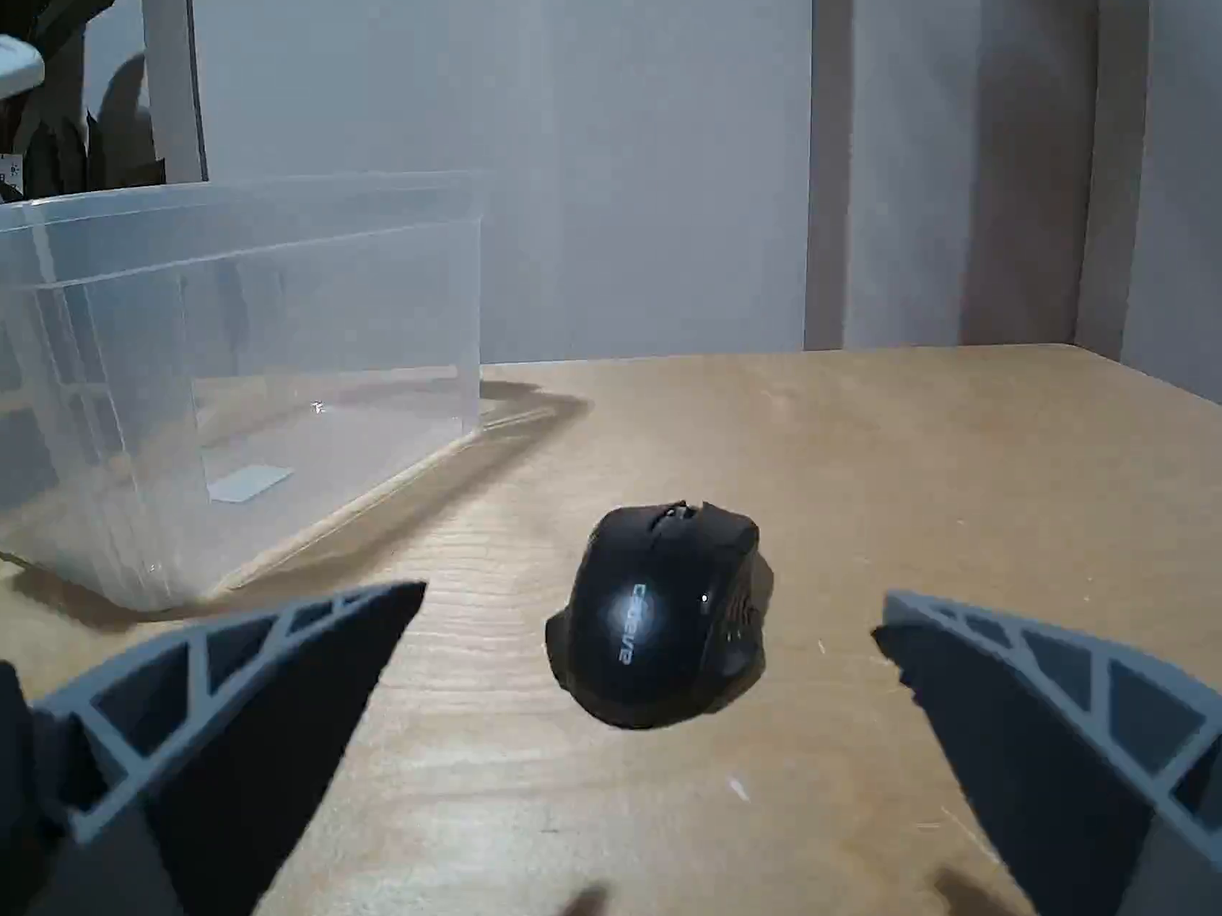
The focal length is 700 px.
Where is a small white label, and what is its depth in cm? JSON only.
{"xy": [248, 483], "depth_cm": 28.8}
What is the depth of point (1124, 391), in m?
0.502
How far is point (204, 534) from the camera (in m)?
0.269
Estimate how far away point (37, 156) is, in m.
1.103
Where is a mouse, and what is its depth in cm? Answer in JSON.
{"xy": [657, 608], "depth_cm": 22.3}
